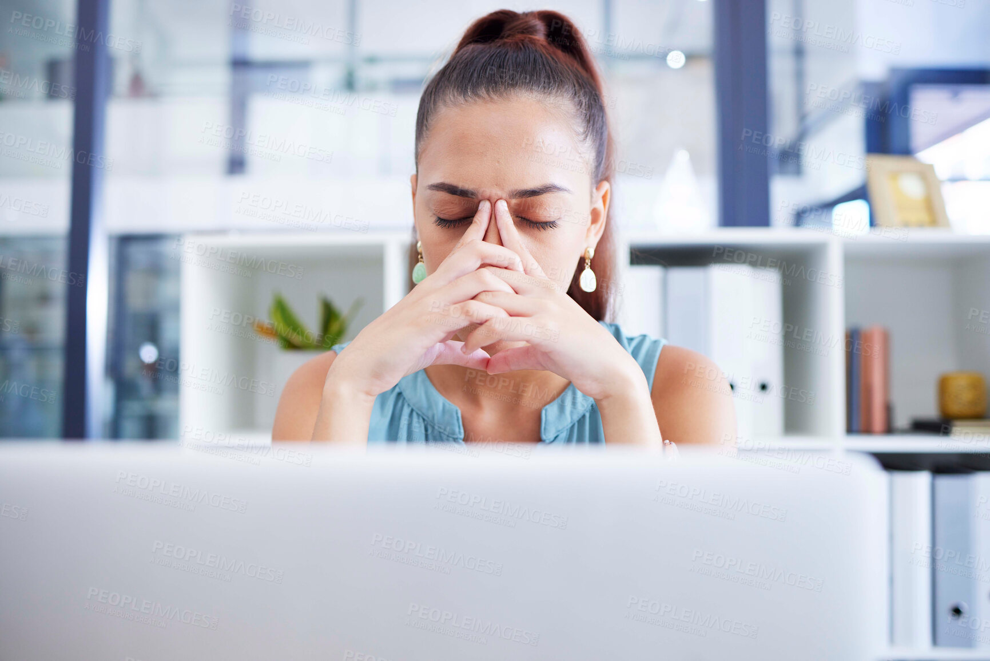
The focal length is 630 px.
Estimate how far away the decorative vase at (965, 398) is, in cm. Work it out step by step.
Opposite edges: (937, 395), (987, 395)
Real size: about 13.8 cm
Size in the image = 987 - 937 = 50 px
Depth = focal length * real size / size in the image = 630 * 13.8 / 50 = 173.9 cm
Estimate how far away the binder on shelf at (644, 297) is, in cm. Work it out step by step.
Opposite edges: (641, 265), (640, 333)
Real size: about 18.2 cm
Size in the image = sqrt((641 - 640)^2 + (333 - 265)^2) = 68 px
Depth = focal length * real size / size in the image = 630 * 18.2 / 68 = 168.6 cm
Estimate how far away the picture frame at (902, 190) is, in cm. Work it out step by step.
Opposite edges: (867, 189), (940, 189)
Real size: about 21.2 cm
Size in the image = 940 - 867 = 73 px
Depth = focal length * real size / size in the image = 630 * 21.2 / 73 = 183.0 cm
